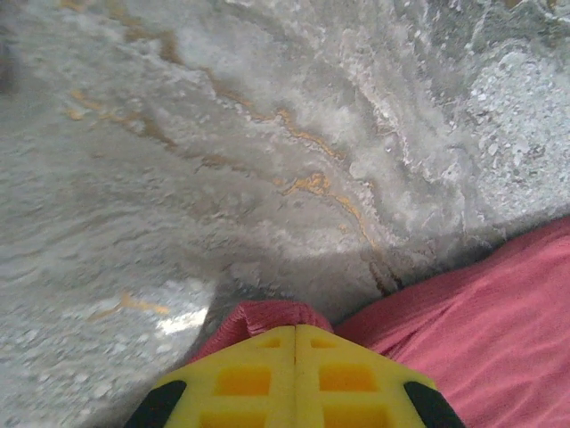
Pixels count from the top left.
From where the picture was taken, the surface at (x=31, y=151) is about eight centimetres away.
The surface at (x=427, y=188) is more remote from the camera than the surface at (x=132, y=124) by three centimetres.
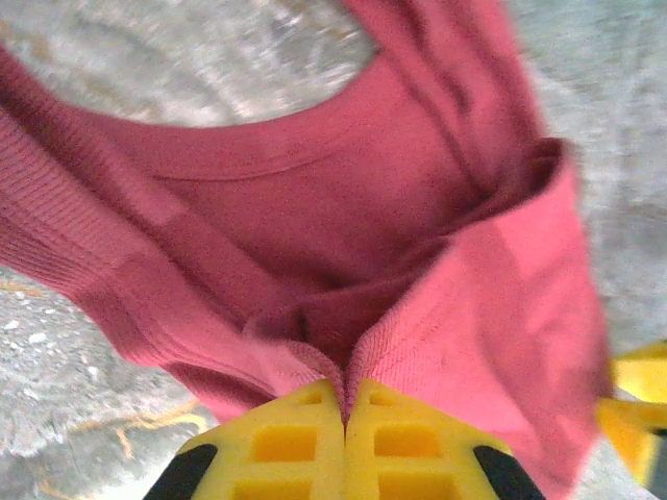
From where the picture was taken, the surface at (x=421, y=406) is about eight centimetres away.
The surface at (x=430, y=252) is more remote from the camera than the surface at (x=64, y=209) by five centimetres.
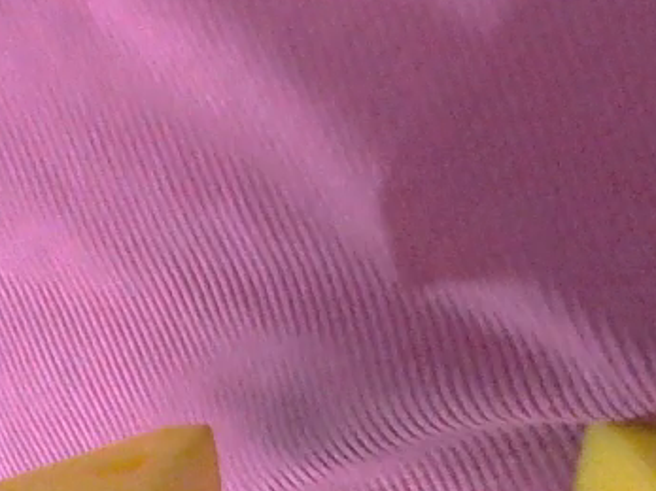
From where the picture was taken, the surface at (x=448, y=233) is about nine centimetres away.
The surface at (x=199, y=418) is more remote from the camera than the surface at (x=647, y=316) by three centimetres.
